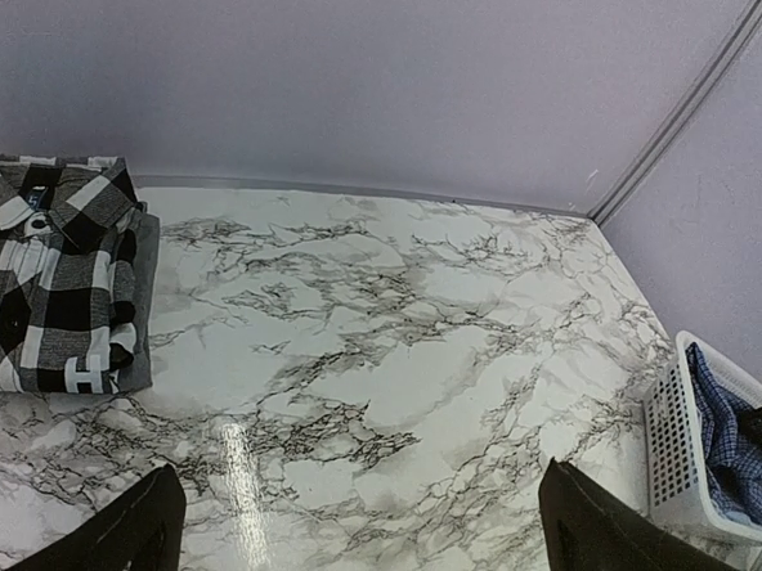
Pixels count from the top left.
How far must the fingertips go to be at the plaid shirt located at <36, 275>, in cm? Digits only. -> 30.4
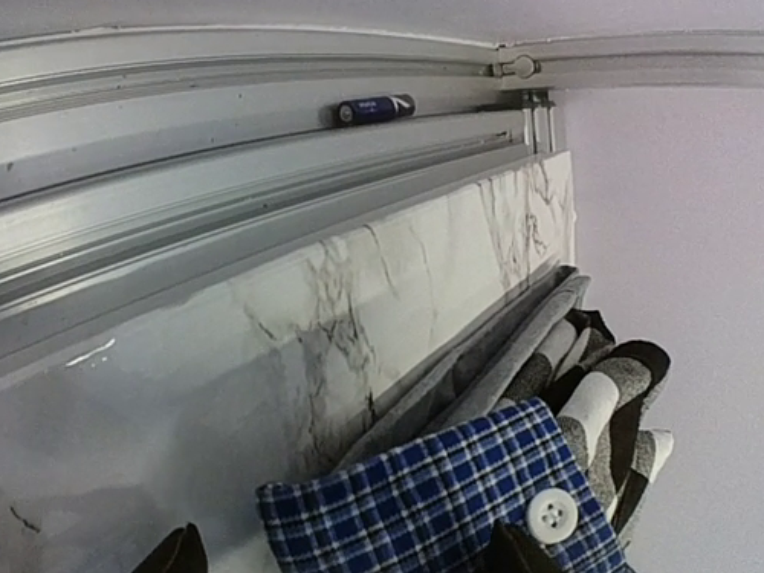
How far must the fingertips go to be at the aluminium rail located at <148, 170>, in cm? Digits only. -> 9.3
